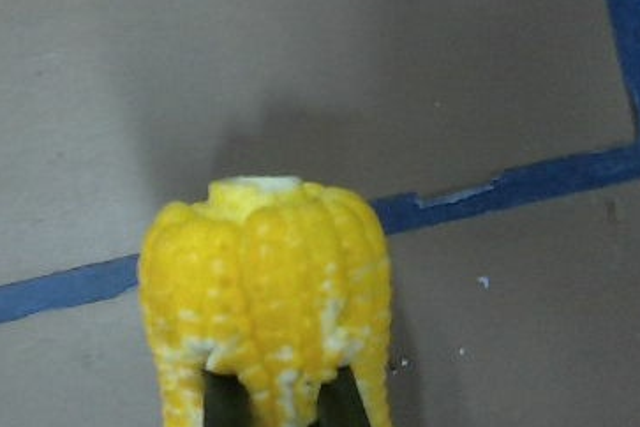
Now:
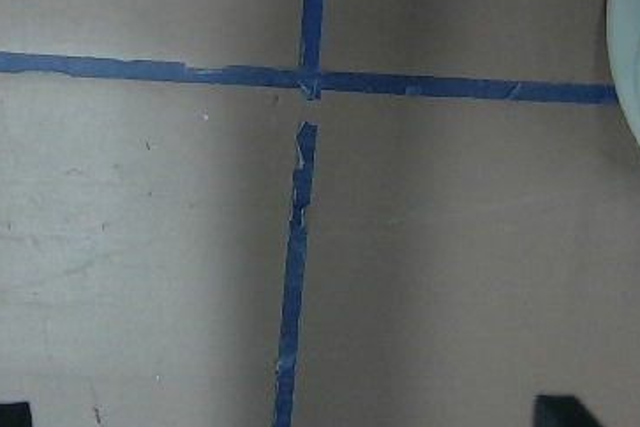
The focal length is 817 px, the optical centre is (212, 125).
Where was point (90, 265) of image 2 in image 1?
out of view
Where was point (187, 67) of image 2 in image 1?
[422, 198]
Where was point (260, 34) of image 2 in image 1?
[544, 95]
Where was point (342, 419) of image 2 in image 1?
out of view
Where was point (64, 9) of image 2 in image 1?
[166, 159]
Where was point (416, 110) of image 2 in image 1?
out of view
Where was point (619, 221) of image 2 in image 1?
out of view
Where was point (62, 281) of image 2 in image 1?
out of view
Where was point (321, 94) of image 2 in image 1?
out of view
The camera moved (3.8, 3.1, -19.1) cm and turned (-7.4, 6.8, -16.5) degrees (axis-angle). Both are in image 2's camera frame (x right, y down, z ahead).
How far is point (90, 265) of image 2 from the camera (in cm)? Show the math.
In image 1: out of view, so can't triangulate
Depth by eye ~ 43.1 cm
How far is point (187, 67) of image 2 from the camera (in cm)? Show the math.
In image 1: (422, 198)
Lens distortion: small
Without the rotation = (422, 198) rotated by (7.4, -6.8, 16.5) degrees = (308, 135)
Shift in x = 308 - 187 = 121 px
Pixels from centre = 308 - 212 = 96 px
Depth = (focal length * move right - pixels from centre * move ahead) / shift = (817 * 3.8 - 96 * (-19.1)) / 121 = (3104.6 - (-1833.6)) / 121 = 4938.2 / 121 = 40.8 cm
